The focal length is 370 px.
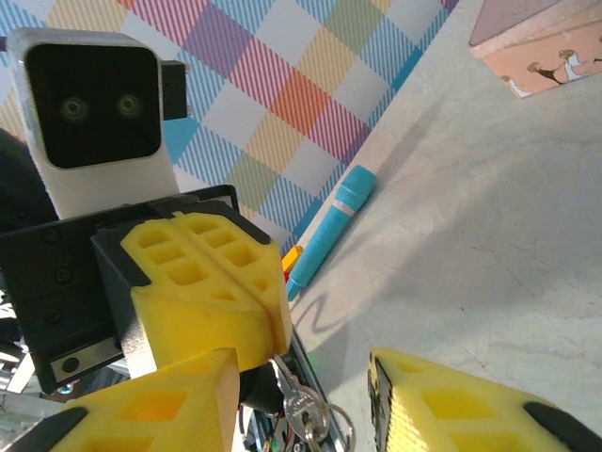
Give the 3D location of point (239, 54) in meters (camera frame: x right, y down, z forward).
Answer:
(-0.097, -0.294, 0.626)

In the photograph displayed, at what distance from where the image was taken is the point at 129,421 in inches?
2.46

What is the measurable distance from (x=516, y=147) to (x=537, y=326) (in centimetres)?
18.7

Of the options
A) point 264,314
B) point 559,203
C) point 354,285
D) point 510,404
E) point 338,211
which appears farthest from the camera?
point 338,211

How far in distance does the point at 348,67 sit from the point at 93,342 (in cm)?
66.0

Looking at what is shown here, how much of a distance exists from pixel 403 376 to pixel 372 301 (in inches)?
14.63

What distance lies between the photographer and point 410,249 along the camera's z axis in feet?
1.397

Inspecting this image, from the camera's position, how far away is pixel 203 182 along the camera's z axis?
0.676 m

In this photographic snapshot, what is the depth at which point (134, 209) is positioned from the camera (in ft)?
0.475

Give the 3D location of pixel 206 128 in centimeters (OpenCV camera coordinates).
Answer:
(-15.8, -17.3, 64.8)

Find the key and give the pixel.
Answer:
(299,407)

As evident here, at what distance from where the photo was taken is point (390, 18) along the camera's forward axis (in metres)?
0.675

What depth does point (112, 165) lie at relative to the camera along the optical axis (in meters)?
0.147

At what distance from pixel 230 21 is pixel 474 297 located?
55.9 centimetres

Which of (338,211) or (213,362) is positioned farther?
(338,211)

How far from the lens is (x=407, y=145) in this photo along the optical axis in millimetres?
534

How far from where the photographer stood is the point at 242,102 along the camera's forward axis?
65.1 centimetres
